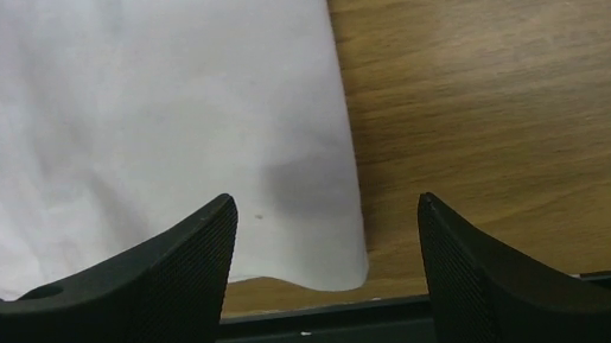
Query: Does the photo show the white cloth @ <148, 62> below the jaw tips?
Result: No.
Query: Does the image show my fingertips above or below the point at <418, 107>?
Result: The fingertips appear below the point at <418, 107> in the image.
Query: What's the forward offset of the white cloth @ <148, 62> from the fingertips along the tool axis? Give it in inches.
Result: Close to 1.8 in.
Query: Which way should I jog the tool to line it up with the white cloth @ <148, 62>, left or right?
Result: left
